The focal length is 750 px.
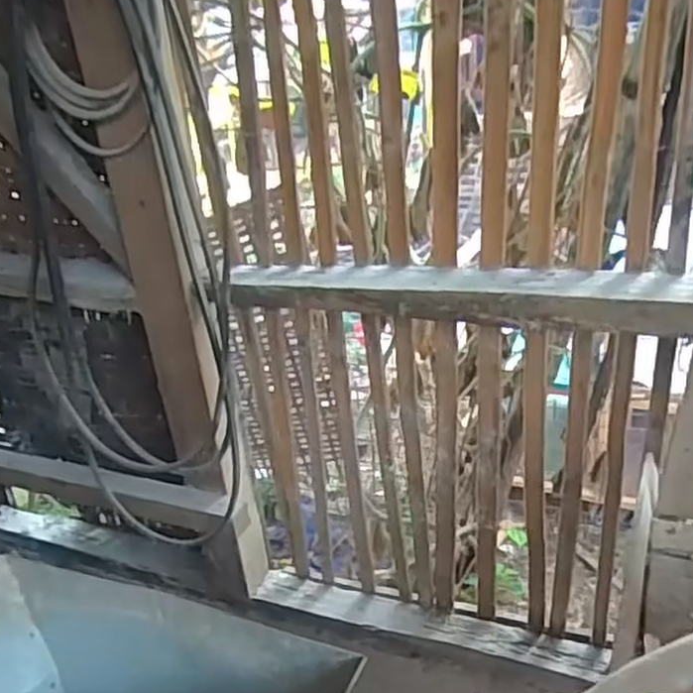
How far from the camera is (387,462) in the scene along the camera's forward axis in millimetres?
1203

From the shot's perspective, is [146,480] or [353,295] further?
[146,480]

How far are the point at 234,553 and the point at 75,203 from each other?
24.74 inches

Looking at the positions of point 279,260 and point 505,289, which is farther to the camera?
point 279,260

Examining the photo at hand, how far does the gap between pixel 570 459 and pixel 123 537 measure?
3.171 feet

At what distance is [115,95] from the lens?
0.982 m

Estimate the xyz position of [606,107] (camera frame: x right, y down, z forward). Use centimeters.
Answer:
(29.3, -26.6, 89.5)

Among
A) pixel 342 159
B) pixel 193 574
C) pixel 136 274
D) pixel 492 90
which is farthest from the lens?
pixel 193 574

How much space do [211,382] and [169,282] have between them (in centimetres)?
15.9

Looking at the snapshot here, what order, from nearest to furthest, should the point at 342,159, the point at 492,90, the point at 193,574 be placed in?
the point at 492,90 < the point at 342,159 < the point at 193,574

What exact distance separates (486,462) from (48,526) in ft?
3.343

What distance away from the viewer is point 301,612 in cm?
133.6

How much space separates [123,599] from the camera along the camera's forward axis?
0.485m

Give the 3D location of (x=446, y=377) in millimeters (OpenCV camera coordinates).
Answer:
(146, 48, 1101)

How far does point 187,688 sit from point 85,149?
815mm

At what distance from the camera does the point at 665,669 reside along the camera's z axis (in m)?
0.510

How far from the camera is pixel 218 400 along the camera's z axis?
3.551 ft

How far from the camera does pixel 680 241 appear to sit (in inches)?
36.39

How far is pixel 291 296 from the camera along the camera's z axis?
1071mm

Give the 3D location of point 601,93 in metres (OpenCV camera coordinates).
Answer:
(0.285, -0.279, 0.888)

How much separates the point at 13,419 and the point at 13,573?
108.6cm

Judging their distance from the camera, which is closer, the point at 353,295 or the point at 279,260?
the point at 353,295

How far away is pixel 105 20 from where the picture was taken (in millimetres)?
953
